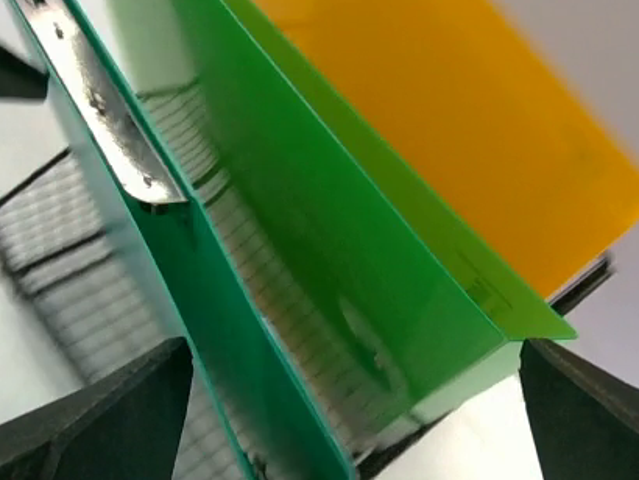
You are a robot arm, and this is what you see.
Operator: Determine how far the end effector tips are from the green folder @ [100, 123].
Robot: 8 cm
